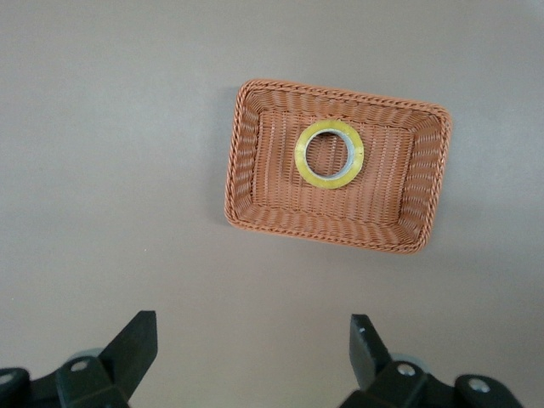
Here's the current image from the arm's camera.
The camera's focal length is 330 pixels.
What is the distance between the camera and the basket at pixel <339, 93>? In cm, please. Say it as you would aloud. fifty-two centimetres
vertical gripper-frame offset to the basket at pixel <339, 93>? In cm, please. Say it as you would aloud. up: twenty-one centimetres
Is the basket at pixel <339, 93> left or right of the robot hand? right
